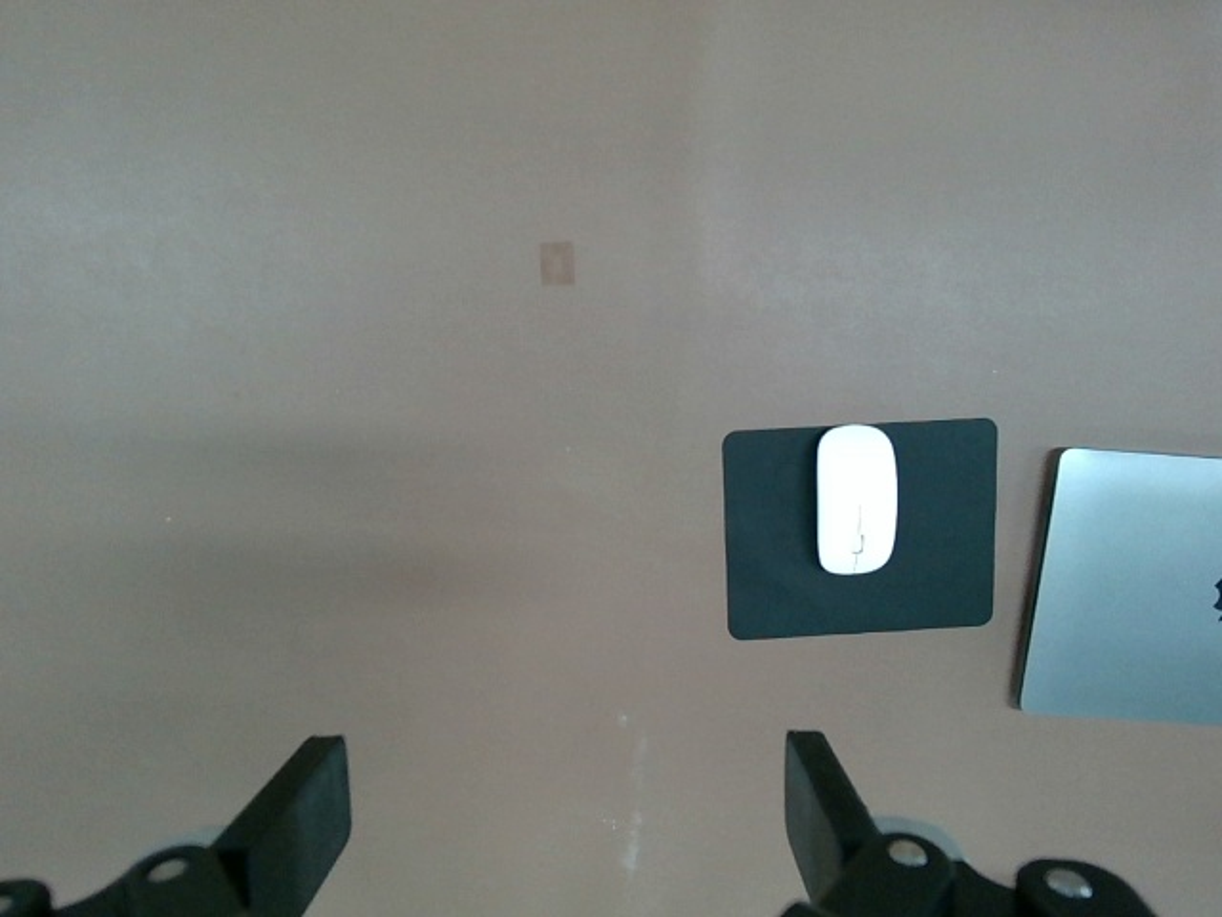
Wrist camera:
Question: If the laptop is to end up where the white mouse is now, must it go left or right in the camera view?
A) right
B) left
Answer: B) left

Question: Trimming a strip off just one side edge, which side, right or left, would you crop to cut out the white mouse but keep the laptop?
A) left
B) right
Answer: A) left

